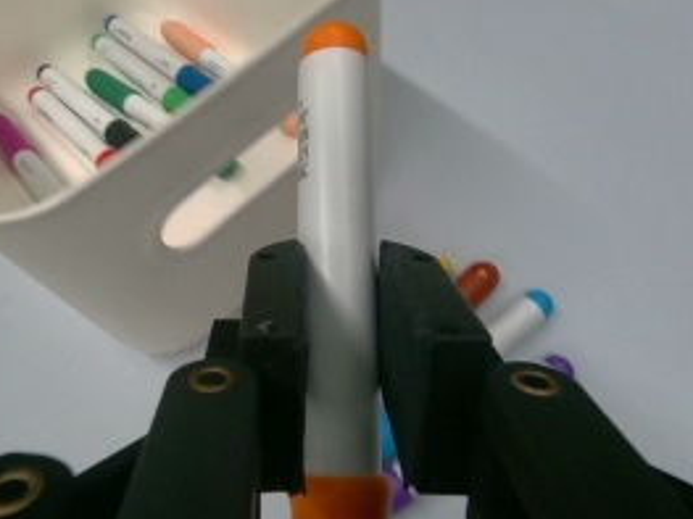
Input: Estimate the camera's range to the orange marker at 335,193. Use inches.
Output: 4.0
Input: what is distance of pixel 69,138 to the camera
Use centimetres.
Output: 33.1
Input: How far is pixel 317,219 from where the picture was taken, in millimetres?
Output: 102
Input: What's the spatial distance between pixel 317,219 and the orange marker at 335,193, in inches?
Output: 0.2
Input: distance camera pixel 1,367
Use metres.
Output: 0.284
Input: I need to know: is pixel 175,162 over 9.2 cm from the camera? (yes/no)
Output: Yes
